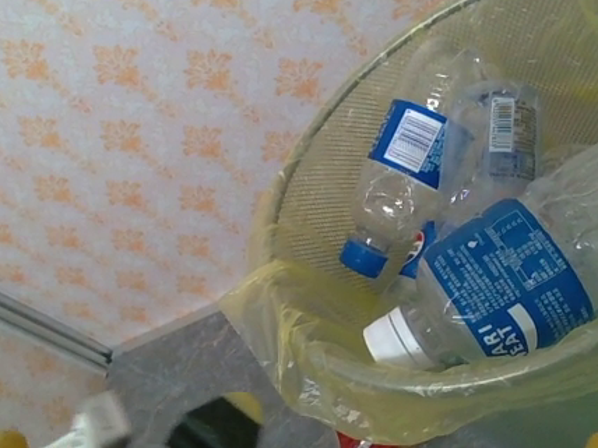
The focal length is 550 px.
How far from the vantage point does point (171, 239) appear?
2.544ft

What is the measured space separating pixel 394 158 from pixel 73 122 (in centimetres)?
43.5

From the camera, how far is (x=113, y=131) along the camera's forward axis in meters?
0.640

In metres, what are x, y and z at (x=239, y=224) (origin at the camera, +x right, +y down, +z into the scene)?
(-0.080, 0.001, 0.744)

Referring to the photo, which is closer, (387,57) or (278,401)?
(387,57)

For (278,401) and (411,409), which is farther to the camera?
(278,401)

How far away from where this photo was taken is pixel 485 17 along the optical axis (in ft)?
1.141

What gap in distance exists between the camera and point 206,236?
767 mm

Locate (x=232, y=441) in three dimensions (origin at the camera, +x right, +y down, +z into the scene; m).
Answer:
(-0.044, 0.146, 0.358)

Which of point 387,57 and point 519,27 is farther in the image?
point 387,57

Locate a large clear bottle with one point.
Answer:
[523, 272]

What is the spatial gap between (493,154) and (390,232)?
0.298 feet

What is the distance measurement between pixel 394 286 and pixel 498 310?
14.1 cm

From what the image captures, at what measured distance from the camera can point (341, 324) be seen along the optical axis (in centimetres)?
29.8

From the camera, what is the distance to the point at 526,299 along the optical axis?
211 mm

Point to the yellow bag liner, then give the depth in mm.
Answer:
[271,328], 284 mm

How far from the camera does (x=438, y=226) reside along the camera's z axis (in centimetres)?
32.2

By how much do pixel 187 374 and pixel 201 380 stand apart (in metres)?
0.036

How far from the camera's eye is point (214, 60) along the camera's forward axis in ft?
1.864
